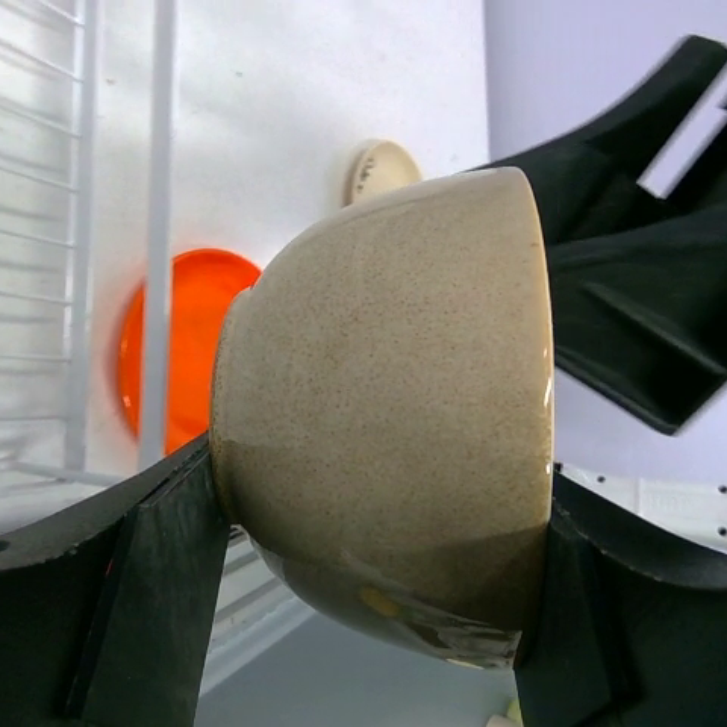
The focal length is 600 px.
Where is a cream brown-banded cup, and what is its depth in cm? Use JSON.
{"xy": [382, 423], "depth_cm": 9.7}
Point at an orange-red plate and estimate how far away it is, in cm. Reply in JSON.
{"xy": [208, 276], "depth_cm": 38.5}
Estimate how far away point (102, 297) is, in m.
0.331
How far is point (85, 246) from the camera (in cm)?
32.3
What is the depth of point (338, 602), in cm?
11.1
